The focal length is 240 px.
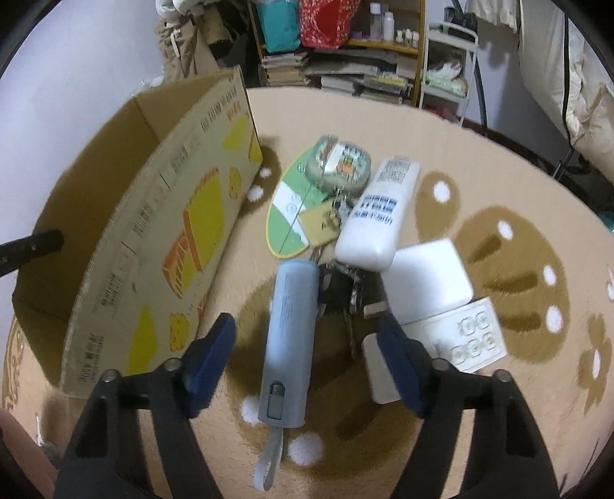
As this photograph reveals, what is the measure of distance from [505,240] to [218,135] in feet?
0.882

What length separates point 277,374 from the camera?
12.6 cm

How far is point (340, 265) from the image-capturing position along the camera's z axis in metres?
0.161

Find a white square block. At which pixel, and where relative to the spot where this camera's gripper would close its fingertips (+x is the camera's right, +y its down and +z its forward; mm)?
[428,282], offset (81, -18, 13)

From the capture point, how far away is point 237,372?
0.149 metres

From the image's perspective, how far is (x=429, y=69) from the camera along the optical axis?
1.973ft

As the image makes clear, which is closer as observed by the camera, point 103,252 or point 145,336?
point 103,252

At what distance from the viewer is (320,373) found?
14.5 cm

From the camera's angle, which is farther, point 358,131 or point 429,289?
point 358,131

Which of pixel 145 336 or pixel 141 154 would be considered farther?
pixel 141 154

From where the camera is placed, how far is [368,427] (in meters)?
0.123

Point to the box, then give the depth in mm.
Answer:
(154,230), 109 mm

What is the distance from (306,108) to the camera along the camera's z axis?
0.307 metres

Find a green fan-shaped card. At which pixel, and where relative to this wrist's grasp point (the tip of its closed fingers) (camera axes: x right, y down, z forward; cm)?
(292, 211), offset (-1.3, -7.3, 7.0)

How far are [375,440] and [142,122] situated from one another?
0.373 m

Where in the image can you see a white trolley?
[449,65]

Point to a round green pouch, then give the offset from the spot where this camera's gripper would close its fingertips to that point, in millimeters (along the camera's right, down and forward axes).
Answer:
(340, 163), offset (29, -116, 66)

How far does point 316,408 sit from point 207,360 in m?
0.097

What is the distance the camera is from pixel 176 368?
0.218ft

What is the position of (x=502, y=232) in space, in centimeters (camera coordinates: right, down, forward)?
(19.4, -2.2, 17.4)

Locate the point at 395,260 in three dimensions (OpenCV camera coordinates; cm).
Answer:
(6.1, 0.4, 15.3)

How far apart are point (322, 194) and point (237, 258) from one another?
0.308 feet

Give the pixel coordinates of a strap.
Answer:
(270, 459)
